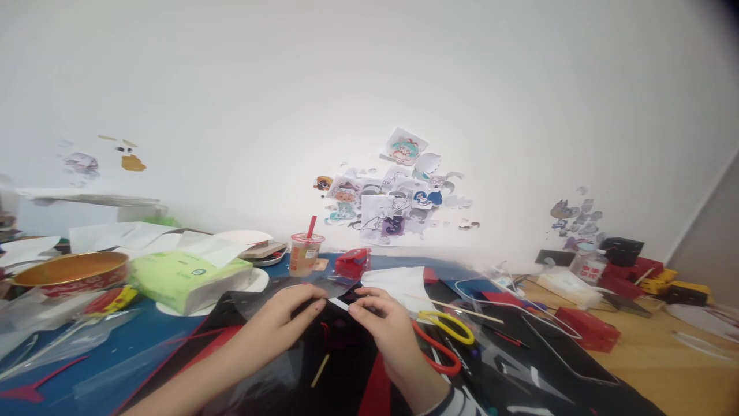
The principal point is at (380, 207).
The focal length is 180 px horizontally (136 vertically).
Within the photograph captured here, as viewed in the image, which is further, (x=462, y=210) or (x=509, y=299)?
(x=462, y=210)

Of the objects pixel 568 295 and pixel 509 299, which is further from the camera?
pixel 568 295

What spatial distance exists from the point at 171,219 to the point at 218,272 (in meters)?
0.472

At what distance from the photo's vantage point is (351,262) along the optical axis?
0.559 m

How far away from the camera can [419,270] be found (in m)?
0.486

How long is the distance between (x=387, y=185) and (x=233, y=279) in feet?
1.713

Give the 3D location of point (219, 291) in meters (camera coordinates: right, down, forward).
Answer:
(-0.310, 0.216, 0.355)

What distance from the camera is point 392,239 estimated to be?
0.714 meters

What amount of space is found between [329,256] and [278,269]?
0.158 meters

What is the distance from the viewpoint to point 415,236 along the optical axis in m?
0.729

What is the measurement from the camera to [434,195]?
0.676 m

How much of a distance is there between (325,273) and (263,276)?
6.19 inches

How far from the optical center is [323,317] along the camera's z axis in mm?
243

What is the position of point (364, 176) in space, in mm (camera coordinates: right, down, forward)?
(-57, -141, 642)

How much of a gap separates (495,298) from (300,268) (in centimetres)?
54.1

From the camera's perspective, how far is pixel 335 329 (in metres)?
0.243

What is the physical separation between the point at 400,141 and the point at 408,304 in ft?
2.041

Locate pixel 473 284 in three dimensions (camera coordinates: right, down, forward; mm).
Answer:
(287, 317, 568)

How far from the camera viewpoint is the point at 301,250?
1.574ft

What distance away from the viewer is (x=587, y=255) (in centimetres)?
83.7
